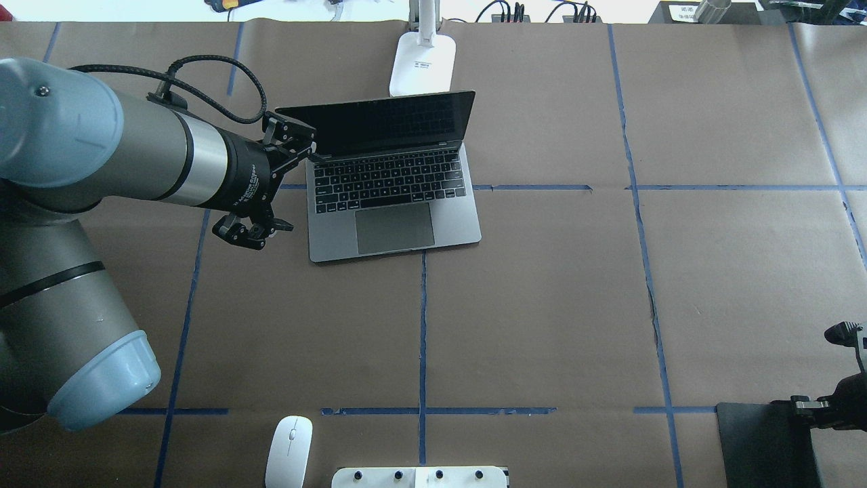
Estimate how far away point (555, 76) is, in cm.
98.9
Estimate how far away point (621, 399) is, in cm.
76.7
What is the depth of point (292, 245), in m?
0.856
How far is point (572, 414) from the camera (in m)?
0.758
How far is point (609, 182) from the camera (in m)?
0.902
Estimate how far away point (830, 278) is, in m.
0.844
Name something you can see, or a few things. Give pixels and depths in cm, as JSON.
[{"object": "white computer mouse", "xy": [289, 455], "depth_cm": 70.6}, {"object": "grey open laptop", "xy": [383, 175], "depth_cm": 89.5}, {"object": "black box with metal cylinder", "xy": [706, 12], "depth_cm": 107.6}, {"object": "white desk lamp", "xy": [423, 61], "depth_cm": 97.0}]
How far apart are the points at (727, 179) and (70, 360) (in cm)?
101.6
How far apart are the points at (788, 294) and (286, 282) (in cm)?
87.5
